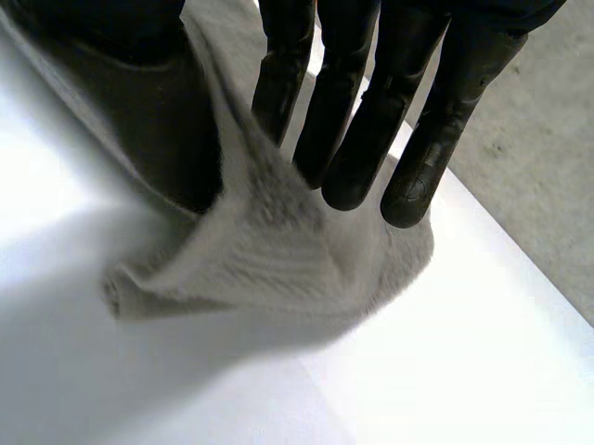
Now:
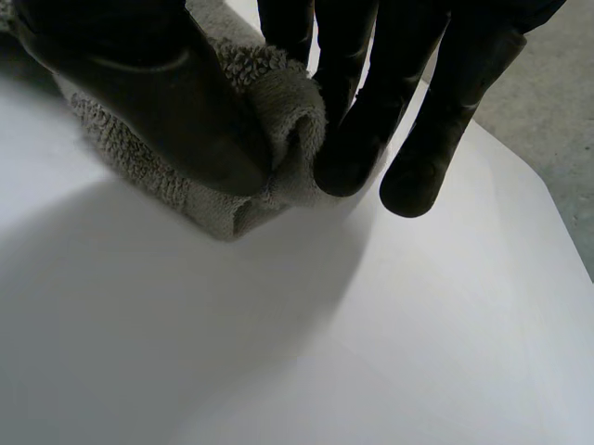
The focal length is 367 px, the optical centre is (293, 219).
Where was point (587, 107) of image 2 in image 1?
out of view
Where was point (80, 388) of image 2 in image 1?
out of view
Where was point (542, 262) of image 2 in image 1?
out of view
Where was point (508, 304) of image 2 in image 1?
out of view
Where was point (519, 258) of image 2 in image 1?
out of view
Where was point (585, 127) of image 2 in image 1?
out of view
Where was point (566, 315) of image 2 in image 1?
out of view
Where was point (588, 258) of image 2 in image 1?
out of view
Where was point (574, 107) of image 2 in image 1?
out of view
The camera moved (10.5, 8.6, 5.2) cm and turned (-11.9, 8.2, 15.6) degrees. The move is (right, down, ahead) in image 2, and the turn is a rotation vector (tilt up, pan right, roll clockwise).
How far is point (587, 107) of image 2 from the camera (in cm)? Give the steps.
In image 1: out of view, so can't triangulate
Depth by eye ≈ 51.4 cm
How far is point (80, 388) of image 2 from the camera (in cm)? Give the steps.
In image 1: out of view, so can't triangulate
Depth by eye ≈ 8.2 cm
